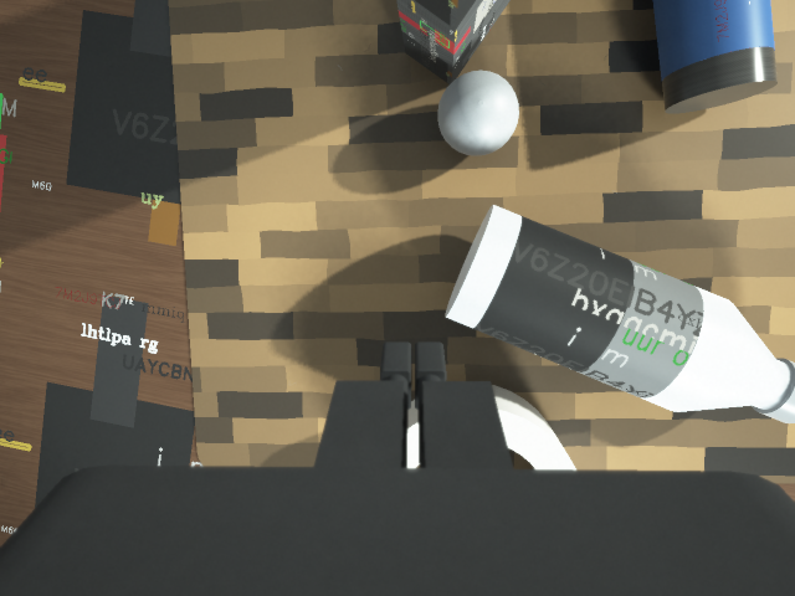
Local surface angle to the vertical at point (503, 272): 87 degrees
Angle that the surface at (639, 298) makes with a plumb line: 64 degrees
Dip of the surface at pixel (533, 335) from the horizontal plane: 43 degrees
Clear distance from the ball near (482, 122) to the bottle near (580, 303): 1.1 inches
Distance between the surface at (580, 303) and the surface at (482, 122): 3.9 inches
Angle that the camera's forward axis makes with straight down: 7 degrees
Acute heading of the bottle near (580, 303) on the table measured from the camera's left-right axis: 22 degrees
